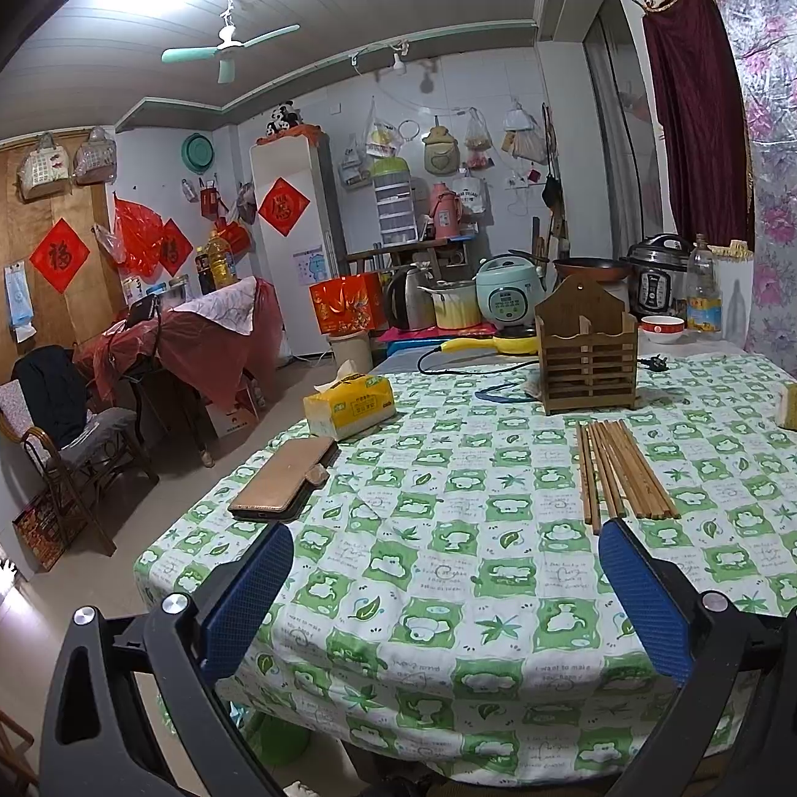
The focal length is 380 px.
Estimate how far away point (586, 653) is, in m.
0.192
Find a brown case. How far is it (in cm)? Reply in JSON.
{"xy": [278, 491], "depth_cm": 39.0}
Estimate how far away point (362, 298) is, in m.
2.103
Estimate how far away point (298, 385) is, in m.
2.341
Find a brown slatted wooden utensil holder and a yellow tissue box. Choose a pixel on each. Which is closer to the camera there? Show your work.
Brown slatted wooden utensil holder: pixel (587, 333), depth ~ 49.6 cm
Yellow tissue box: pixel (359, 402), depth ~ 55.1 cm
Depths: 49.6 < 55.1
Answer: brown slatted wooden utensil holder
